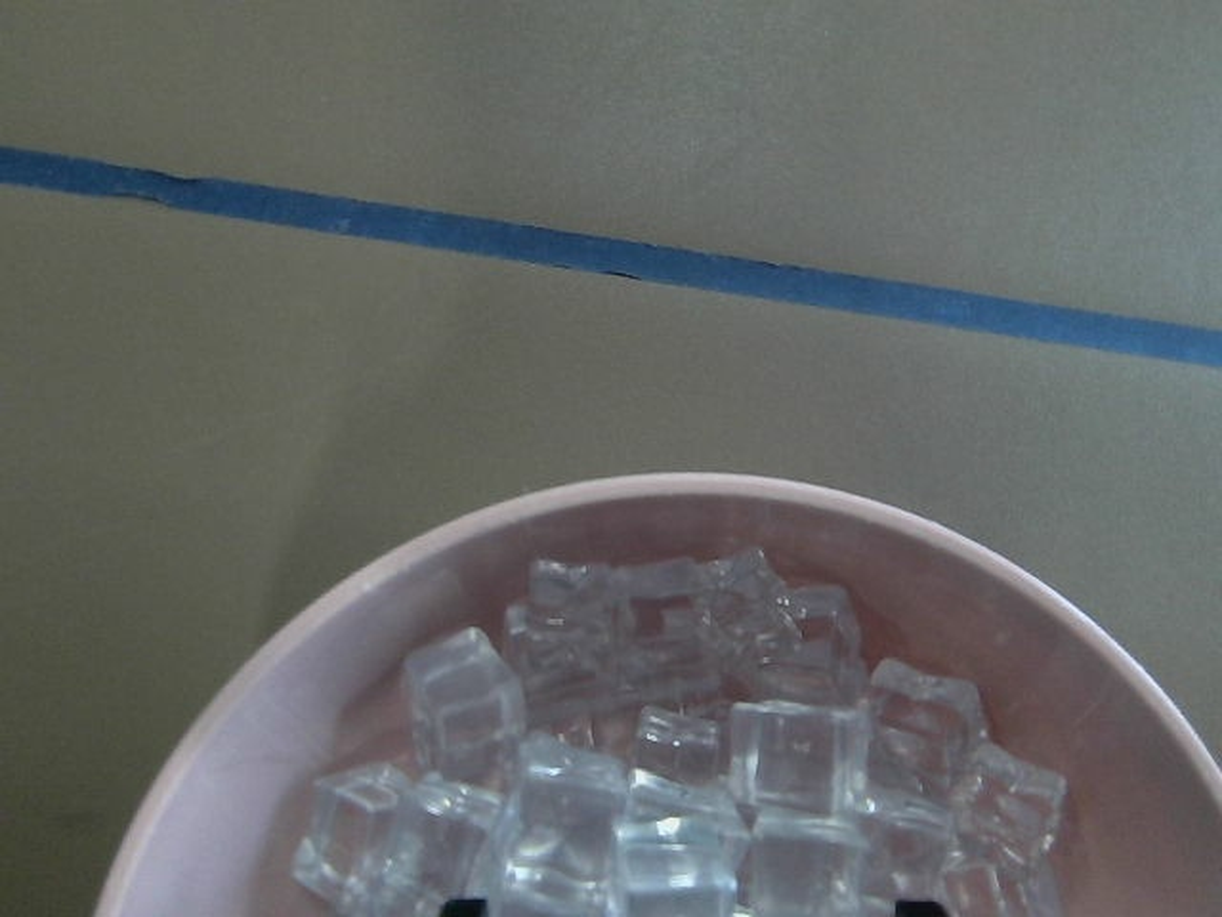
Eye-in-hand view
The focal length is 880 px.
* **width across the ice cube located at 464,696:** 2.6 cm
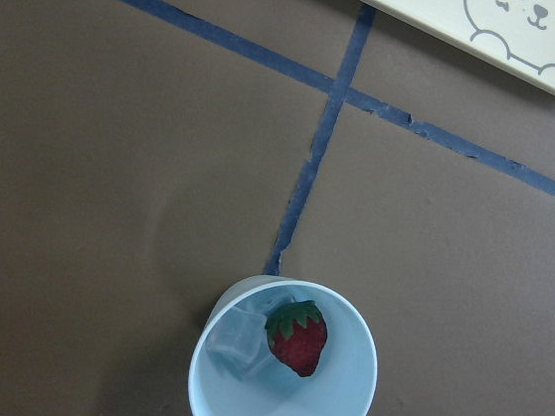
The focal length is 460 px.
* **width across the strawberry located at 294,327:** 3.2 cm
